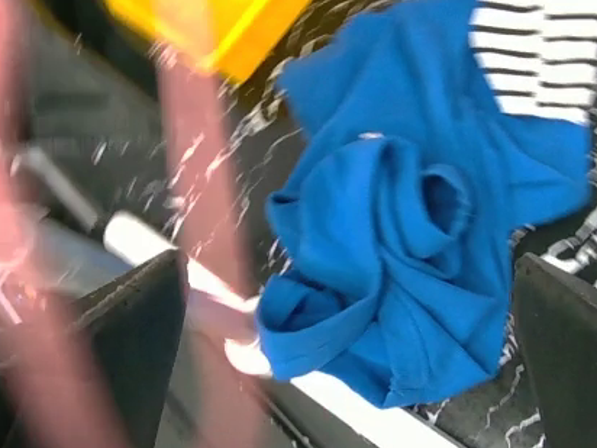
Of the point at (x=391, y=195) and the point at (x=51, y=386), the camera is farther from the point at (x=391, y=195).
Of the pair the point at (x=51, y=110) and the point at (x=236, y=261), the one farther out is the point at (x=236, y=261).
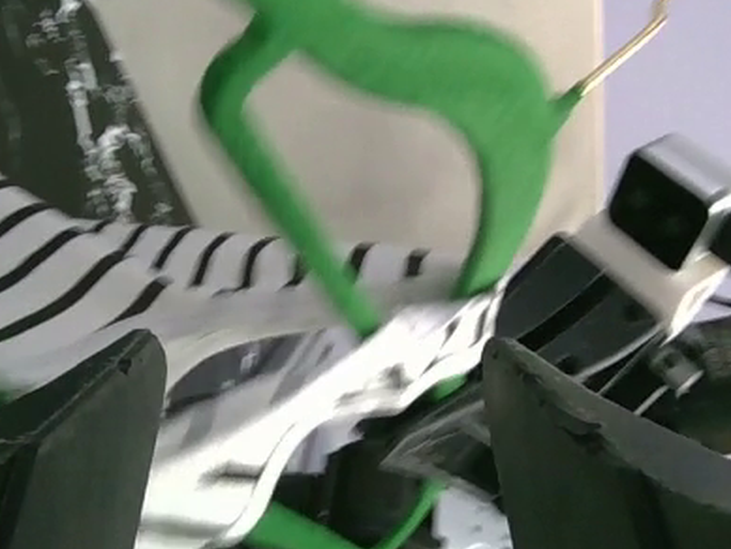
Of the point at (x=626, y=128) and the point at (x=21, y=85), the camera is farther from the point at (x=626, y=128).
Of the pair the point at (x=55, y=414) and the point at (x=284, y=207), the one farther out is the point at (x=284, y=207).
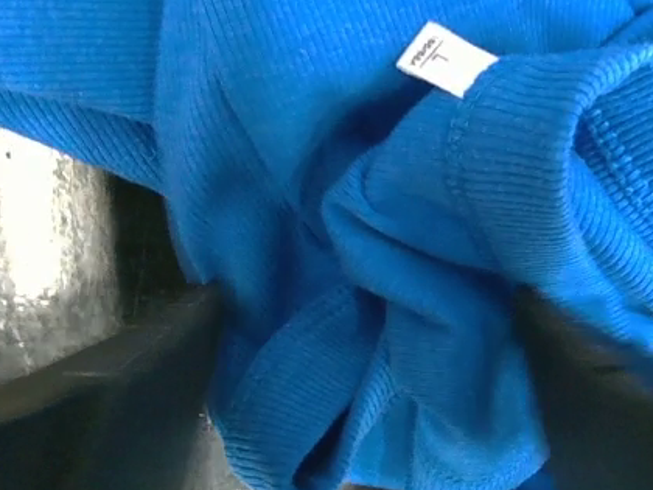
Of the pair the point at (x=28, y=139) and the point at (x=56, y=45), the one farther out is the point at (x=28, y=139).
